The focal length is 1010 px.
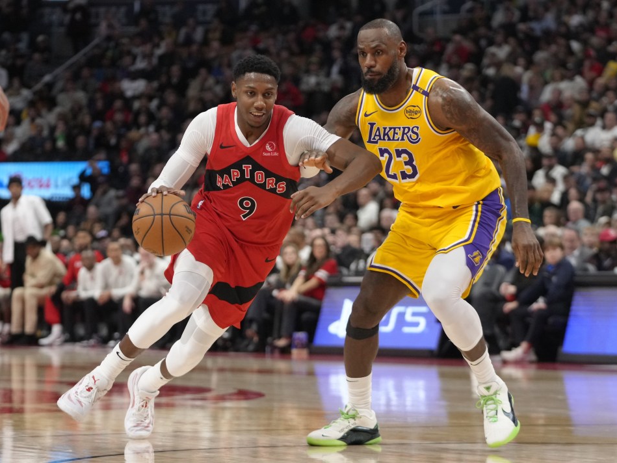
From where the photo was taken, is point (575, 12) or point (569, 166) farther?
point (575, 12)

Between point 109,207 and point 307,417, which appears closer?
point 307,417

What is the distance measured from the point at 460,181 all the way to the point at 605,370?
18.6 feet

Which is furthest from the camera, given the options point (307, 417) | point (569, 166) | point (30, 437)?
point (569, 166)

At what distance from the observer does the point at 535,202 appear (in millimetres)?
13254

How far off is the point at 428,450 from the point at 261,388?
11.5 feet

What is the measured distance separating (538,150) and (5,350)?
8069mm

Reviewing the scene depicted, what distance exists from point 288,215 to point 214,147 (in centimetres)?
56

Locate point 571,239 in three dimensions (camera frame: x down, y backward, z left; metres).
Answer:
(0.09, -11.73, -3.06)

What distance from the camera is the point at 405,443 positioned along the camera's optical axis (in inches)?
199

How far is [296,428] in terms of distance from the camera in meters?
5.66

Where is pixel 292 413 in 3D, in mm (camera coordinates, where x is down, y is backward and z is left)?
(1146, -6348, 98)

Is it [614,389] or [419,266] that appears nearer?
[419,266]

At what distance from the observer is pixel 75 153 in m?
20.2

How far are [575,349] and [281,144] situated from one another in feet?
21.5

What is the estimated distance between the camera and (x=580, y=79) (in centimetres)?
1569

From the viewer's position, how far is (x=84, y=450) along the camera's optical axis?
4.59m

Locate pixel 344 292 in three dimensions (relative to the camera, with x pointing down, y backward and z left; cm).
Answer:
(75, -1243, -44)

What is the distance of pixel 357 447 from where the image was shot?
198 inches

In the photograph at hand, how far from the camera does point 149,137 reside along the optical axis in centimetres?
1968

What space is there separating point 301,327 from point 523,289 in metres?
3.04

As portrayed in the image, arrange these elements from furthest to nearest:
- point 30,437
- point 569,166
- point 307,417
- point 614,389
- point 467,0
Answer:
point 467,0, point 569,166, point 614,389, point 307,417, point 30,437

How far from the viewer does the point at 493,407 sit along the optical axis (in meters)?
5.08
